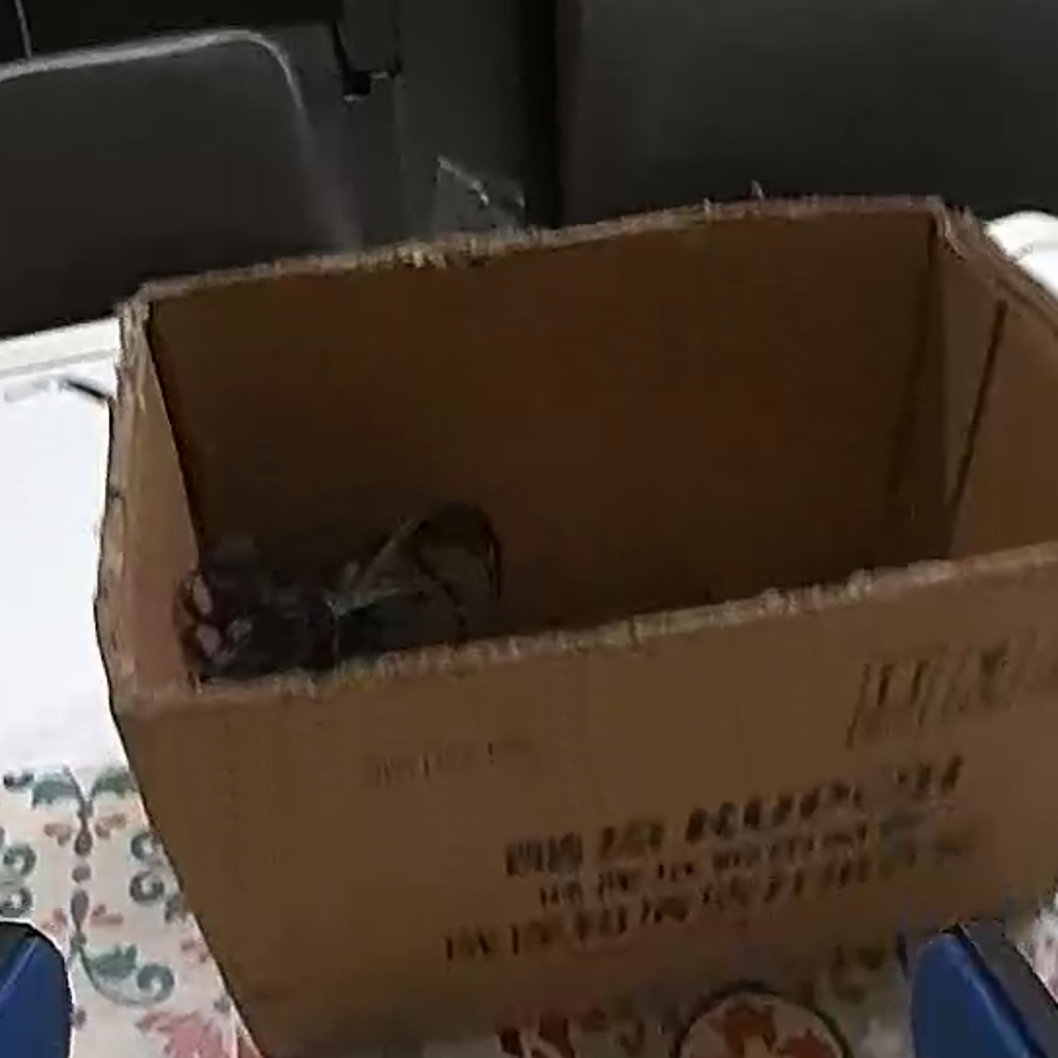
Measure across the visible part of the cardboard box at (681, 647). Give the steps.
Actual size ~ 19.9 cm
Endpoints: (609, 222), (738, 979)
Apparent size = sqrt((738 - 609)**2 + (979 - 222)**2) = 768 px
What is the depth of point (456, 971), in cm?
26.9
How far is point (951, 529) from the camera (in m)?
0.349
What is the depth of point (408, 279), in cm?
29.8
